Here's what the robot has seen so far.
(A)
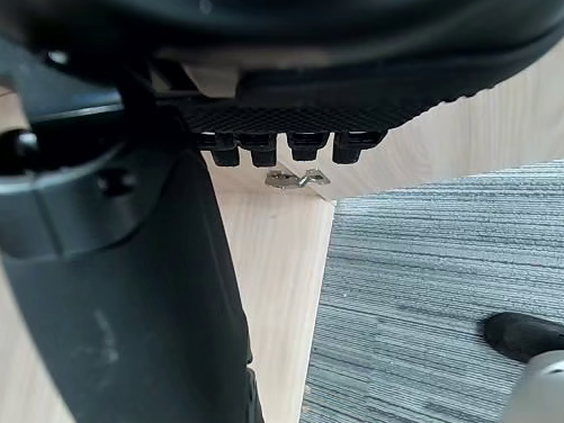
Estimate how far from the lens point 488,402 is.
about 48.2 cm
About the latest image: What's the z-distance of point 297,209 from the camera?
about 64.5 cm
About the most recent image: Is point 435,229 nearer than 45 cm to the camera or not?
no
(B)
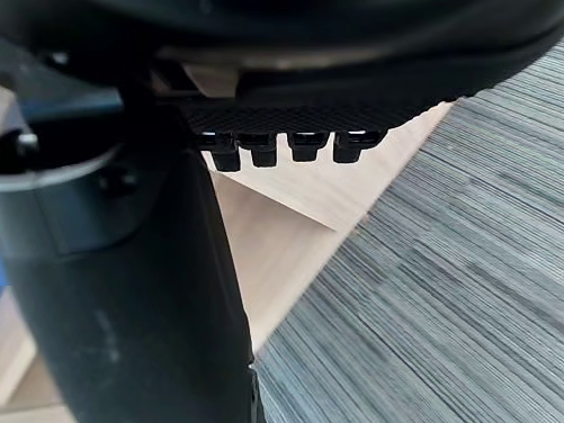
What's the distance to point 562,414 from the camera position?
about 41.8 cm
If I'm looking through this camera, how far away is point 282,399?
about 65.8 cm
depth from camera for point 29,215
about 4.2 cm
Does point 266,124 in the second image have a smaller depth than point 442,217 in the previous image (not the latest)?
yes
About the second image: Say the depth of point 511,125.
about 55.7 cm
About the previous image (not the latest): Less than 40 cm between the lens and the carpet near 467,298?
no
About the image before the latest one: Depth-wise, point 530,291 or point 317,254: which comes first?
point 530,291
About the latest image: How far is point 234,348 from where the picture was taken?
about 6.4 cm
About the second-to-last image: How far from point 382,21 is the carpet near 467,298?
about 58.9 cm
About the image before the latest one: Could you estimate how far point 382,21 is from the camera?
about 4.8 cm
